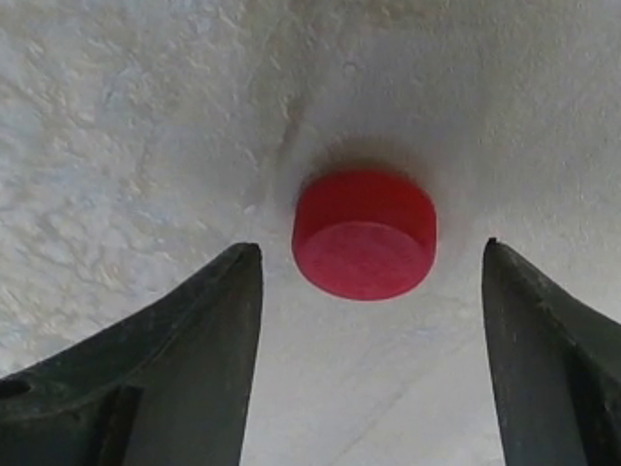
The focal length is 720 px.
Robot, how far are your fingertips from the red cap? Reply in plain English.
It's 7 mm.
